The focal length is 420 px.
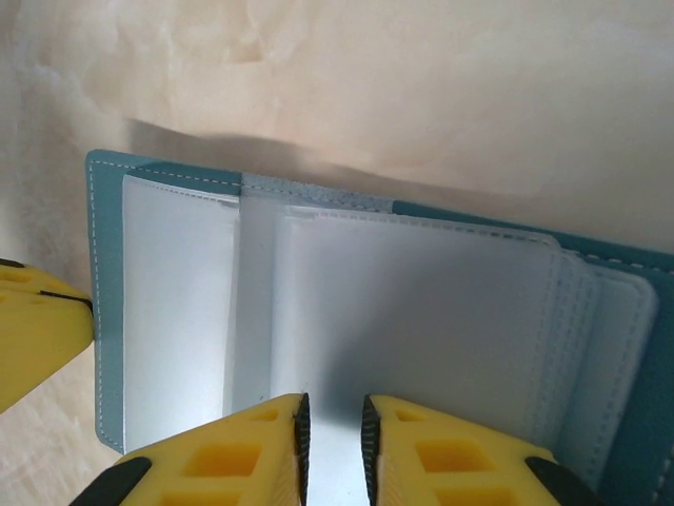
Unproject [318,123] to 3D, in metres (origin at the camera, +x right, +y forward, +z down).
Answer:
(-0.004, 0.096, -0.031)

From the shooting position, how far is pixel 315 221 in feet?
0.287

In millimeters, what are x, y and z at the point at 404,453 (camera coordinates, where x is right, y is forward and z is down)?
(11, 64, 31)

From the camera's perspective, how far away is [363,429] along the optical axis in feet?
0.281

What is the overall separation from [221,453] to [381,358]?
0.035m

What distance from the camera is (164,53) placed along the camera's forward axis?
0.121 m

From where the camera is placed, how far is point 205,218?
0.103 metres

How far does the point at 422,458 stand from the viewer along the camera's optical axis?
6.9 centimetres

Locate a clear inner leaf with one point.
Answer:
(421,316)

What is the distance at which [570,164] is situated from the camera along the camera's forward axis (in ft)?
0.227

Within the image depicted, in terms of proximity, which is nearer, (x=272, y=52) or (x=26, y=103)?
(x=272, y=52)

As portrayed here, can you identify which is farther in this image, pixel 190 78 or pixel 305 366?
pixel 190 78

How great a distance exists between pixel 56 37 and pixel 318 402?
164 millimetres

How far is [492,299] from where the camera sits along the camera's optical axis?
7.2 cm

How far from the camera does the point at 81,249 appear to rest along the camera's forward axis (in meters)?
0.167

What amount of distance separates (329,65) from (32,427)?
262mm

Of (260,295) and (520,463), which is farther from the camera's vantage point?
(260,295)
